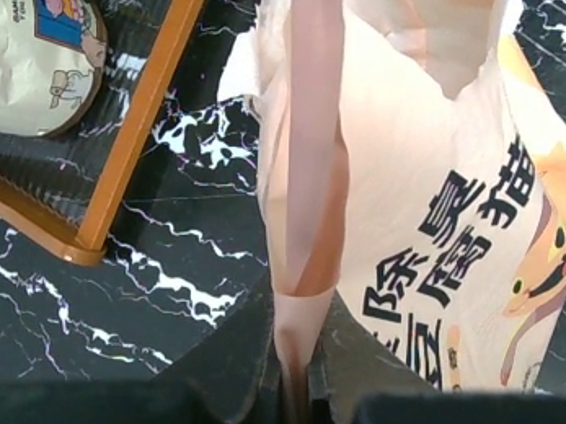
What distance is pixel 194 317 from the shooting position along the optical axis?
437mm

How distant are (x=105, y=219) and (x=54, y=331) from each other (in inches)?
4.41

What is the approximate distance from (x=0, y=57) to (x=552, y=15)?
31.3 centimetres

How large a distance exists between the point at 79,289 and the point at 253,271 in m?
0.151

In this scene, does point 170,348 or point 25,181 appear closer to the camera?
point 170,348

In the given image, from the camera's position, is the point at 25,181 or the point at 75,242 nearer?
the point at 75,242

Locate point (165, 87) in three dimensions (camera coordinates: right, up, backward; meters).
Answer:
(-0.079, 0.084, -0.431)

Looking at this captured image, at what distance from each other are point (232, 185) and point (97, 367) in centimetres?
17.4

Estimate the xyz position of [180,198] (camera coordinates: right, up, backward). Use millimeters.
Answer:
(-71, 10, -446)

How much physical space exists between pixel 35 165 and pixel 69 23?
0.136 meters

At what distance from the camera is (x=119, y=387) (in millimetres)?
35

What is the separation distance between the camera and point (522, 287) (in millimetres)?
237

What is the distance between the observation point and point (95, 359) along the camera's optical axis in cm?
47.4

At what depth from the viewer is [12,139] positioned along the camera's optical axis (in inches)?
20.27

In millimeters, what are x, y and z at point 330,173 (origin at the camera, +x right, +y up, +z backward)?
(8, 6, -101)

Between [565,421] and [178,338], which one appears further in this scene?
[178,338]

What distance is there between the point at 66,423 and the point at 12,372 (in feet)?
1.745

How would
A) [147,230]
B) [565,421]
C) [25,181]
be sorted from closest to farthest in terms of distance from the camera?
[565,421] < [147,230] < [25,181]

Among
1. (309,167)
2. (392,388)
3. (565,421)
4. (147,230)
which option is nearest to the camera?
(565,421)

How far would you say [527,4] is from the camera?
0.348m

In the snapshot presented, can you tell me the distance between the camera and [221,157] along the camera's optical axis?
17.00 inches

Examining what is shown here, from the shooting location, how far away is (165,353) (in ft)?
1.467

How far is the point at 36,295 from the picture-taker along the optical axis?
1.645 feet
